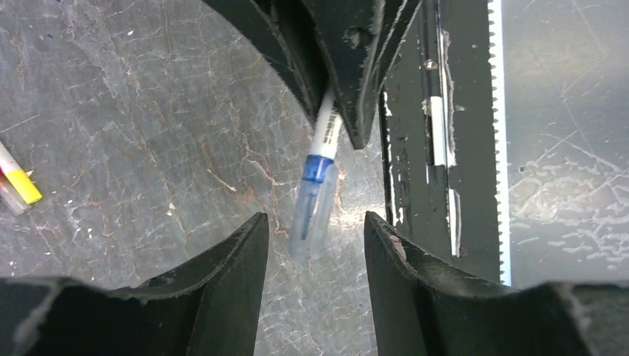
If I'm looking through this camera, how far away is the pen at (317, 188)?
A: 229 mm
B: 129 mm
C: 409 mm
B
tcp to the yellow cap at (16, 176) along the approach axis, how far
A: 101 mm
B: 46 mm
A
Is the yellow cap at (16, 176) leftward or rightward of the gripper?
A: left
B: right
A
